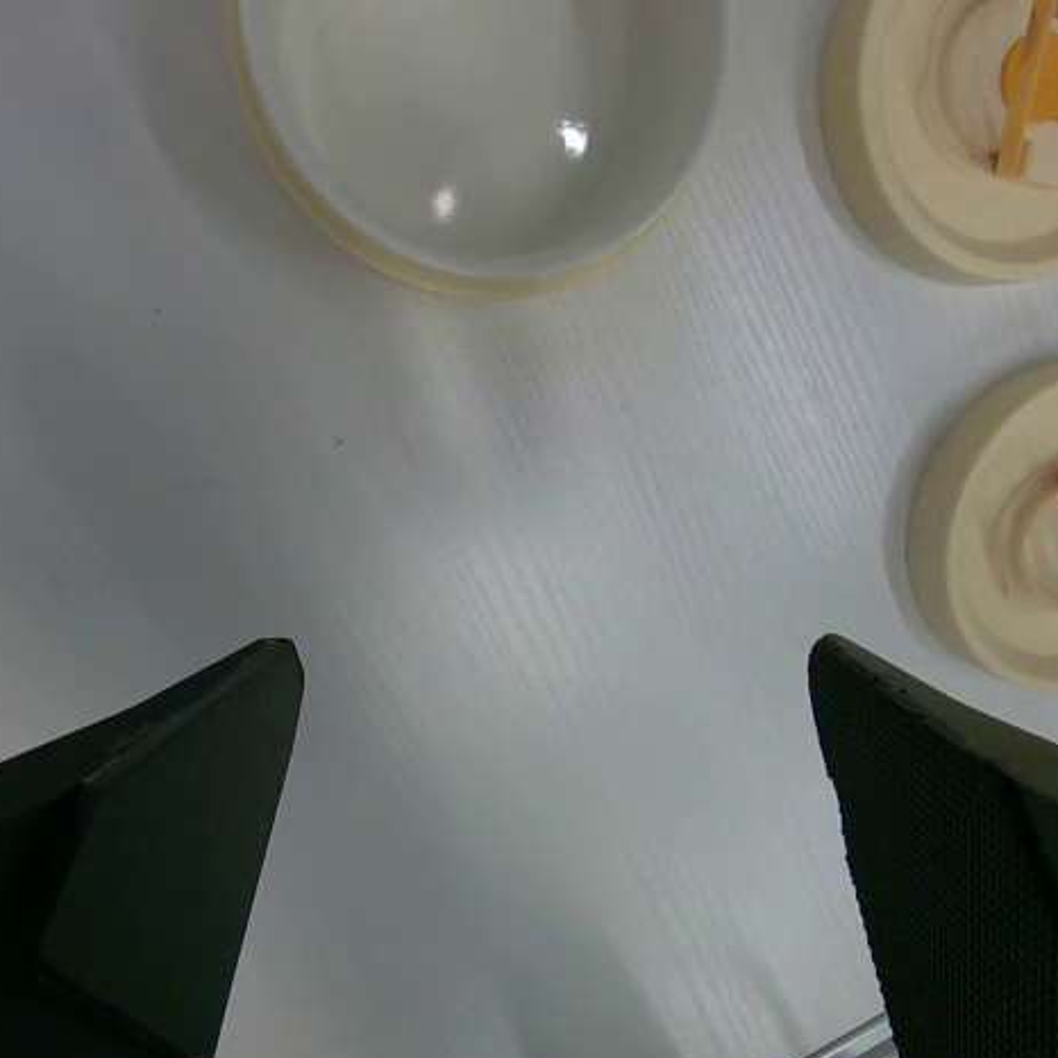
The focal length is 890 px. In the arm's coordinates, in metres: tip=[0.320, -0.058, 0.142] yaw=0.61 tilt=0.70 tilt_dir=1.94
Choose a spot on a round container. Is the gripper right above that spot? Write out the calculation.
Round container: at (486, 146)
Spot straight below the gripper: (470, 529)
Error right in the image ≈ 0.006 m
Error up in the image ≈ 0.108 m
Image right, in the arm's axes = (cos(yaw), sin(yaw)) = (cos(0.61), sin(0.61)) = (0.820, 0.573)
Image up, in the arm's axes = (-sin(yaw), cos(yaw)) = (-0.573, 0.820)
Move = error right × image right + error up × image up = 0.006 × (0.820, 0.573) + 0.108 × (-0.573, 0.820) = (-0.057, 0.092) m
Goal = tip + move = (0.320, -0.058) + (-0.057, 0.092) = (0.263, 0.034) m
Length of the move = √((-0.057)² + 0.092²) = 0.108 m
Lined up (within 0.02 m)? 0.108 ≥ 0.02, so no
